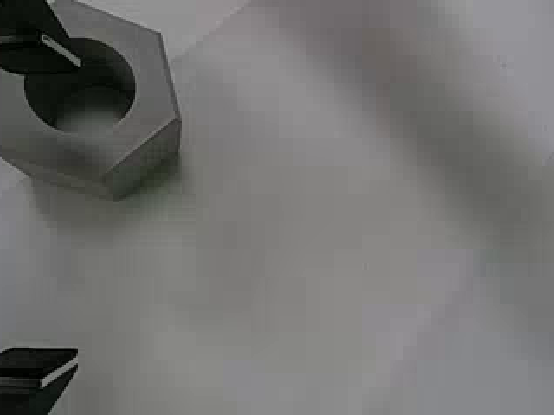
The surface at 163,63 lies at roughly 198 mm from the camera.
The real-world distance between the surface at 380,365 and the surface at 163,63 is approximately 228 mm.
The distance between the lens and the surface at 380,365 is 247 mm.
